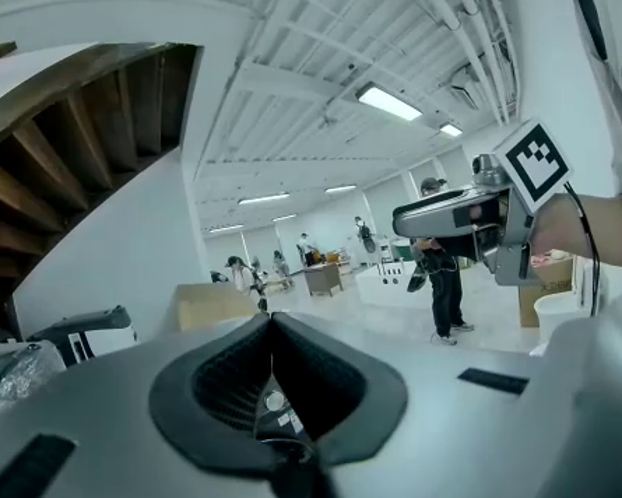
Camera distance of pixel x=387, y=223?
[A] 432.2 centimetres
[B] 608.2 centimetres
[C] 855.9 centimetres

[B] 608.2 centimetres

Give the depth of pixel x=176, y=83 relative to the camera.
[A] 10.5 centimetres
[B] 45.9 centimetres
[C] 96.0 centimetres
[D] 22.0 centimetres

[C] 96.0 centimetres

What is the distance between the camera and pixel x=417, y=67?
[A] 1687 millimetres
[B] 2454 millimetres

[A] 1687 millimetres

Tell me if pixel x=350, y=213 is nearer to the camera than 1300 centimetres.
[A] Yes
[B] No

[A] Yes

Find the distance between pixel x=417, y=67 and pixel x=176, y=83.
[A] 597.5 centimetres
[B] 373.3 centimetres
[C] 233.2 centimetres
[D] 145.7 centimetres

[C] 233.2 centimetres

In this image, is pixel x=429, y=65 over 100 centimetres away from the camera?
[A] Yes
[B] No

[A] Yes

